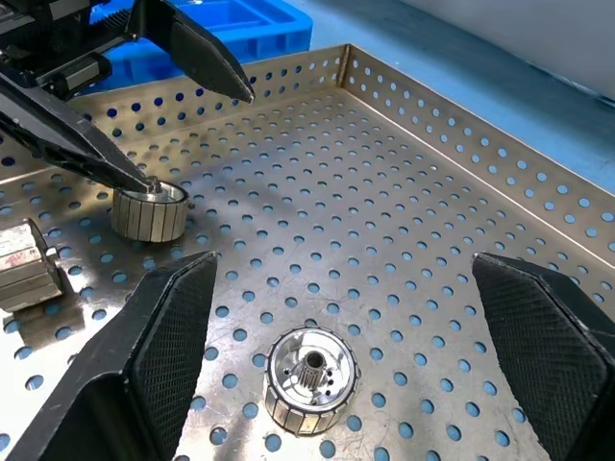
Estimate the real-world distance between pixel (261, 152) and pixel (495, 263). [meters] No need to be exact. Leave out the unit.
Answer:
0.20
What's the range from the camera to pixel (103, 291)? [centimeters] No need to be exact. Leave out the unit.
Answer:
18
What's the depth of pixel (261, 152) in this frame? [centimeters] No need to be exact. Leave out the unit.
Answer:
27
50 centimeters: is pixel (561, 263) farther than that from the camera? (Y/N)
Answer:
N
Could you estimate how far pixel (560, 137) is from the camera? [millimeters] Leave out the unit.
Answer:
336
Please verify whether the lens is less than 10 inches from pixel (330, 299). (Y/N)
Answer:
Y
